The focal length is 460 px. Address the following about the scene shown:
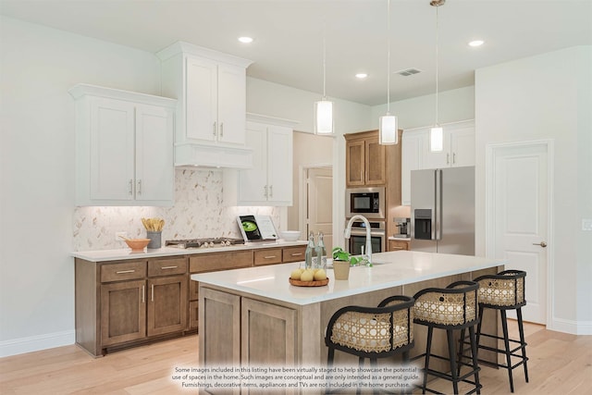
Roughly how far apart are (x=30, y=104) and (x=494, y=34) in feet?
14.0

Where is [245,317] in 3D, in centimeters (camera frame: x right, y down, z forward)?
(-29, 69, 264)

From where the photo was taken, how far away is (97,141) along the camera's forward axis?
416 cm

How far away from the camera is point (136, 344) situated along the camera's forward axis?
13.6ft

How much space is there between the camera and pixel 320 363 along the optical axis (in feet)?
9.05

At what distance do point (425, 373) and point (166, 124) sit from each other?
129 inches

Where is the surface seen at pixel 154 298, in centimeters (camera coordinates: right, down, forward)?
(-130, 92, 421)

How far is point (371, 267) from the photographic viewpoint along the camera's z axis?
329cm

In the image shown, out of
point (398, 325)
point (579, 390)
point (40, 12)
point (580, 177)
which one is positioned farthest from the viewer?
point (580, 177)

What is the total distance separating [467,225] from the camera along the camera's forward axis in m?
5.51

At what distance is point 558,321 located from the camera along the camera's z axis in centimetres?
476

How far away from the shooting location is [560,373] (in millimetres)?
3527

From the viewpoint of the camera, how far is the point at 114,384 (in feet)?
10.8

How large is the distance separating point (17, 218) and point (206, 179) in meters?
1.94

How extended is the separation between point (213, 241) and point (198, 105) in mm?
1418

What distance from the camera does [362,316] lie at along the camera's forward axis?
2.38 m

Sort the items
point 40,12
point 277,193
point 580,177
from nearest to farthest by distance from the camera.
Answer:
1. point 40,12
2. point 580,177
3. point 277,193

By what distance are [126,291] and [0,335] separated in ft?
3.50

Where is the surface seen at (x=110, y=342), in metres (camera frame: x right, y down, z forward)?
(-1.59, 1.24, 3.93)

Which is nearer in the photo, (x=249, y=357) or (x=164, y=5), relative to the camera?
(x=249, y=357)

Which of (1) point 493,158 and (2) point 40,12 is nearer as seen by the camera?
(2) point 40,12

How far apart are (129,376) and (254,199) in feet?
8.24
